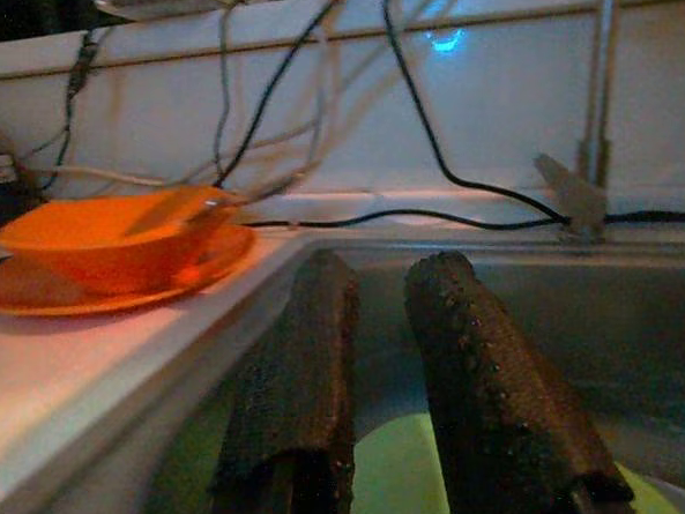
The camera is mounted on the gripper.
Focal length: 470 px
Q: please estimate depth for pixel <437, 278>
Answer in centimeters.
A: 8.7 centimeters
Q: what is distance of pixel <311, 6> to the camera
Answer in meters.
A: 0.432 meters
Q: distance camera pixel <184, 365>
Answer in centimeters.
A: 26.4 centimeters
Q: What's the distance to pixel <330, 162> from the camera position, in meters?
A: 0.504 meters
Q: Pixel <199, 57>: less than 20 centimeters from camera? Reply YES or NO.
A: NO
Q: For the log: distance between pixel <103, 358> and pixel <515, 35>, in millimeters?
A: 416 millimeters
